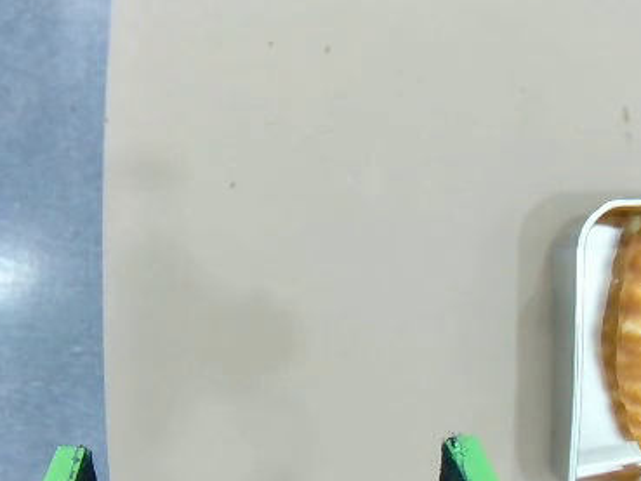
Can you tell how far the surface at (54, 339) is from the camera? Reply in plain English. Answer: Maybe 118.9cm.
Is the surface at (565, 391) less than 50cm from the camera? Answer yes or no. Answer: Yes
Judge whether the surface at (636, 242) lies more than 63cm away from the camera. Answer yes or no. Answer: No
dist the surface at (636, 242) to the surface at (54, 339)? Reply in plain English. Answer: Roughly 112.8cm in a straight line.
What's the distance from my viewpoint to the surface at (216, 450)? Reply in plain English. Answer: I'd say 36.1cm.
what is distance of the surface at (633, 105) to the camera
Reply in plain English. Answer: Approximately 36.7cm.
How far does the surface at (589, 436) lie from the point of view of this shot? Reply in plain English. Answer: Around 36.9cm.
From where this photo was taken, how far away is the surface at (327, 129)? Reply in plain English. Answer: Its depth is about 35.8cm.
